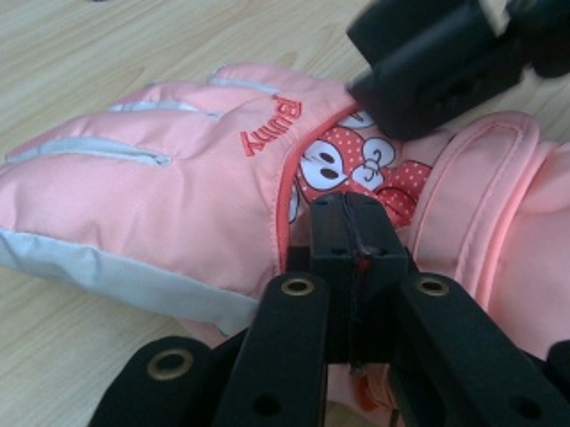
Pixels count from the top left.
Q1. Give me the range from the camera to the point at (537,344).
A1. 0.080 m

Q2. Which of the two, the point at (200,166) or the point at (27,296), is further from the camera?
A2. the point at (27,296)

Q3. Could you estimate how far the point at (255,173) is from the camera?
A3. 0.094 m

Q4. How far from the camera would you say the point at (205,162) is?
A4. 0.095 m

Q5. Compute the depth of the point at (337,324) in camera coordinates.
A5. 0.078 m

Q6. the depth at the point at (294,107)?
A6. 0.105 m

Q7. Give an estimate of the distance between the point at (255,173) and the point at (200,166).
A7. 0.013 m

Q8. How long would a straight line from the point at (294,107) to the point at (27,296) be?
A8. 0.141 m

